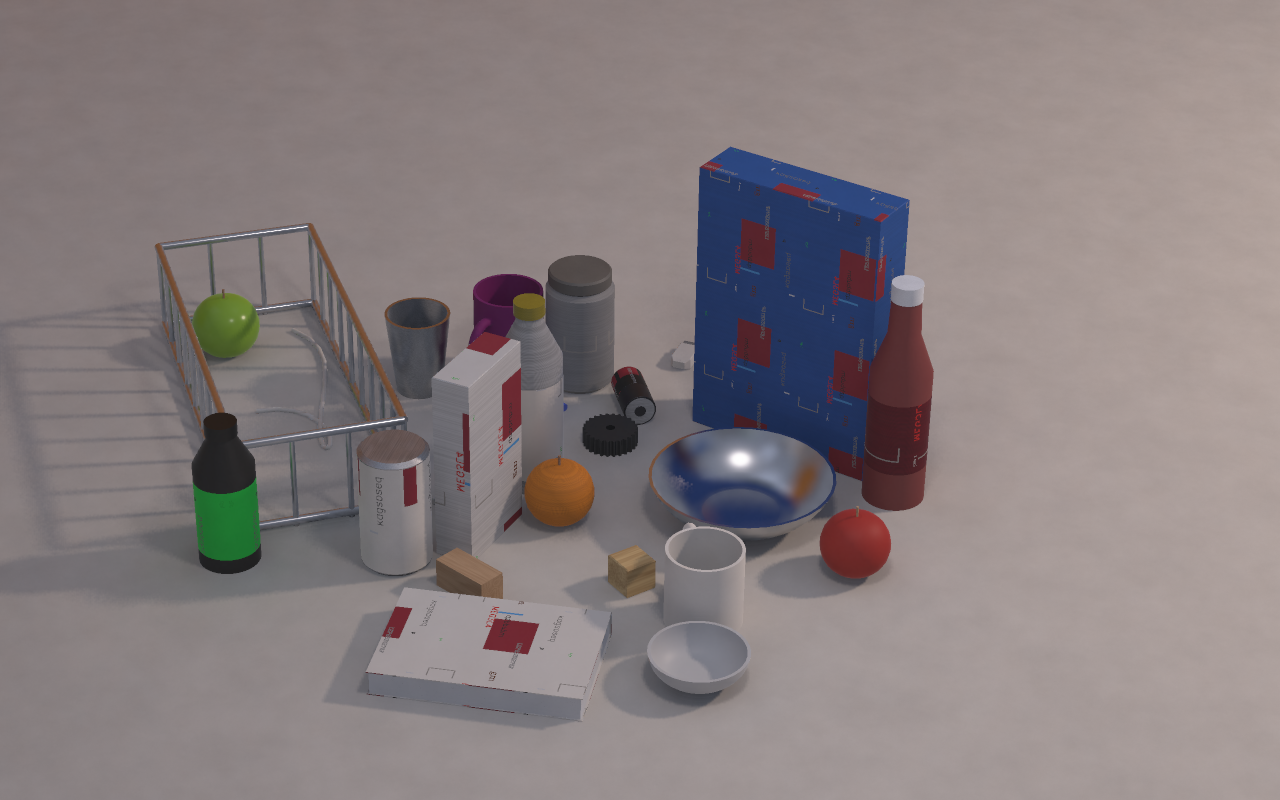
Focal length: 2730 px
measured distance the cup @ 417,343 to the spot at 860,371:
1.5 feet.
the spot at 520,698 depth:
7.6 feet.
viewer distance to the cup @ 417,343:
8.9 feet.
